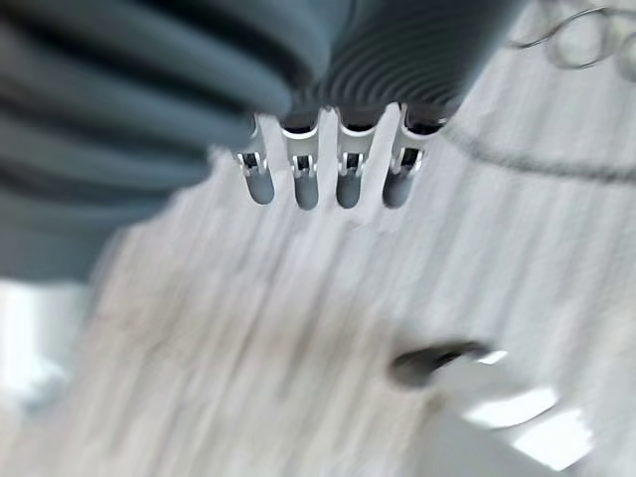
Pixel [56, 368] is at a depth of 12 centimeters.
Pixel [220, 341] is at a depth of 61 centimeters.
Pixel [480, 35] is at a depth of 7 centimeters.
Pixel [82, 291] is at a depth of 11 centimeters.
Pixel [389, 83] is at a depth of 8 centimeters.
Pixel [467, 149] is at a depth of 58 centimeters.
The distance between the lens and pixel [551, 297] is 54 centimeters.
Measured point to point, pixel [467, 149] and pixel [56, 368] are 65 centimeters apart.
